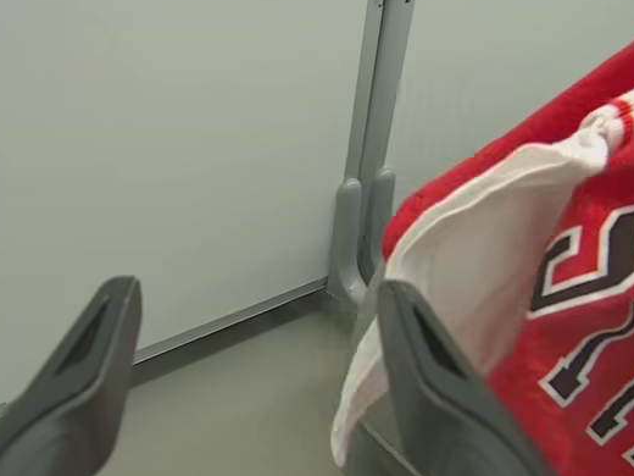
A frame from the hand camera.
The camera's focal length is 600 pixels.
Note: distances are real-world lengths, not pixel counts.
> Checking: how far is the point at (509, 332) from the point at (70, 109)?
0.470 m
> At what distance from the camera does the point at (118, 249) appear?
0.638 m
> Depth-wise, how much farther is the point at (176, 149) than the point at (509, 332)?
0.440 m
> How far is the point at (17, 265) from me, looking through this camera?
0.563 m
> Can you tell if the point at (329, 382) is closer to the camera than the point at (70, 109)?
No
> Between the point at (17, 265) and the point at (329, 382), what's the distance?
0.447 m
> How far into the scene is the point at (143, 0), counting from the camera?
0.541 m
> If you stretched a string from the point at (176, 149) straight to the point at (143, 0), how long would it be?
0.155 m
